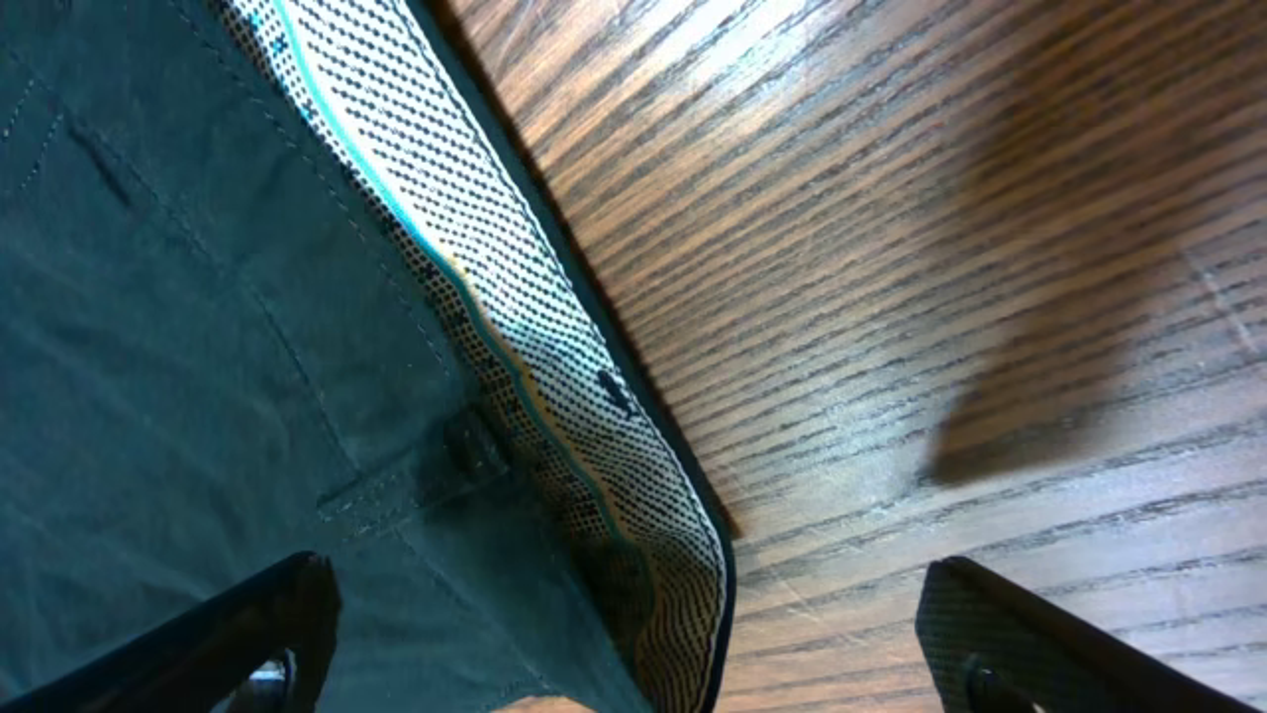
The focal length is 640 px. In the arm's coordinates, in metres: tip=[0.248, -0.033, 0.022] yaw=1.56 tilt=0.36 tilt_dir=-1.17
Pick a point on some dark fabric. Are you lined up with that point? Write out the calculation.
Dark fabric: pixel (234, 379)
Spot straight below the gripper: (683, 452)
Gap right in the picture: about -0.103 m
Gap up in the picture: about -0.003 m
Picture right, in the arm's axes = (cos(yaw), sin(yaw)) = (cos(1.56), sin(1.56)) = (0.011, 1.000)
Picture up, in the arm's axes = (-sin(yaw), cos(yaw)) = (-1.000, 0.011)
Move = gap right * picture right + gap up * picture up = -0.103 * (0.011, 1.000) + (-0.003) * (-1.000, 0.011) = (0.002, -0.103) m
New position = tip + move = (0.248, -0.033) + (0.002, -0.103) = (0.250, -0.136) m
Distance to move = sqrt(0.002^2 + (-0.103)^2) = 0.103 m
Lined up (within 0.02 m)? 0.103 >= 0.02, so no
